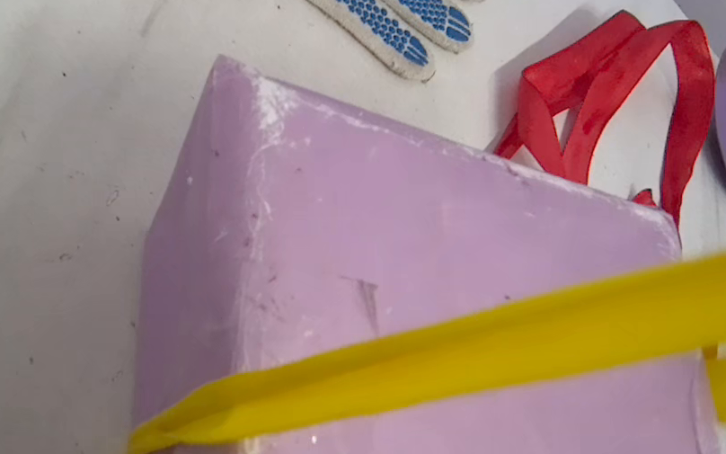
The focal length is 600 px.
Operator: What's the length of the vector from point (426, 172) to the lilac box seen at (380, 211), in mm? Use a full sentence.
Robot: From point (426, 172) to the lilac box seen at (380, 211) it is 18 mm.
Operator: Compute the norm of the vector from point (411, 236) to point (249, 117). Measure in mm. Use a full sentence.
Robot: The segment joining point (411, 236) and point (249, 117) has a length of 41 mm.
Operator: Estimate depth: the lilac box seen at (380, 211). Measure in mm. Use a full sentence.
Robot: The image puts the lilac box seen at (380, 211) at a depth of 127 mm.
Operator: Looking at this photo, what's the depth of point (87, 406), in mm? Use a full sentence.
Robot: The camera is separated from point (87, 406) by 154 mm.
Operator: Would point (546, 84) be more than 100 mm from the camera in this shot? (yes/no)
Robot: Yes
Operator: Is point (227, 126) at less than 90 mm from the camera? (yes/no)
Robot: No
Operator: Looking at this photo, would you say point (210, 232) is nearer to the camera than point (426, 172)? (yes/no)
Robot: Yes
Operator: Is the separation between point (411, 236) and the camera under 80 mm? (yes/no)
Robot: No
